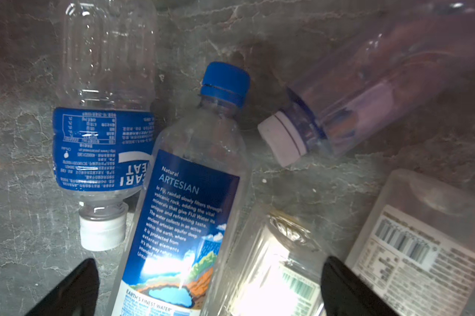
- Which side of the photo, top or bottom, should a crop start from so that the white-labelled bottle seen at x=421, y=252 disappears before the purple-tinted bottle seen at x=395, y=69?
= bottom
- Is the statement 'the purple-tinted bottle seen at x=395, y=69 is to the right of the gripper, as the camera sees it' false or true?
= true
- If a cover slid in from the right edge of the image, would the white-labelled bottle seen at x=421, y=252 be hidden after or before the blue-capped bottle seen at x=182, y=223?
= before
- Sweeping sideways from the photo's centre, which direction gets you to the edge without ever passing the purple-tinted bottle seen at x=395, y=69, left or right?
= left
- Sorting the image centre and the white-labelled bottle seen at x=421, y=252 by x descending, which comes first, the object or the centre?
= the object
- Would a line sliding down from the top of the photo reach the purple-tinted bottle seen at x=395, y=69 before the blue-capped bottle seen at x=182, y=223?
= yes
